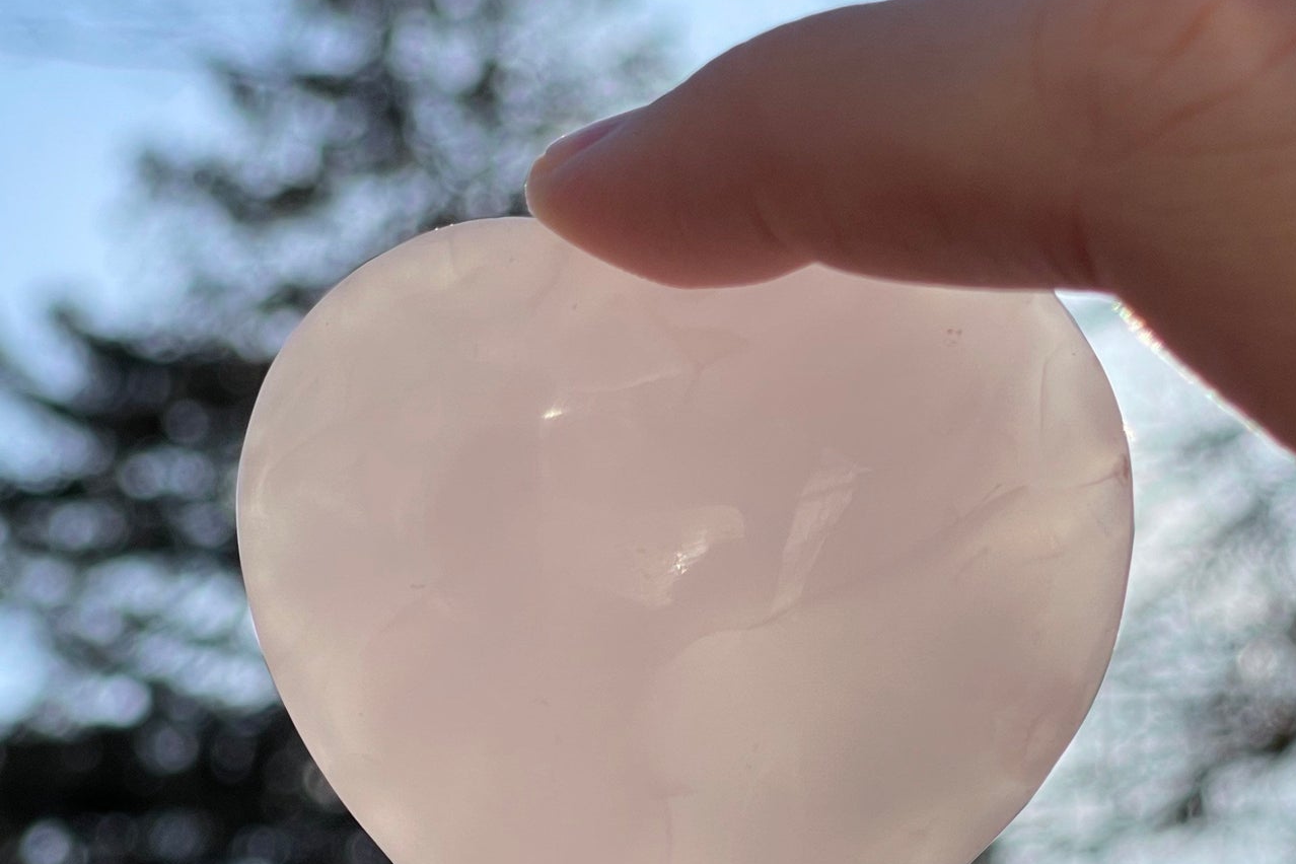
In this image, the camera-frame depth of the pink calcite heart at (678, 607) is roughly 6.0 inches.
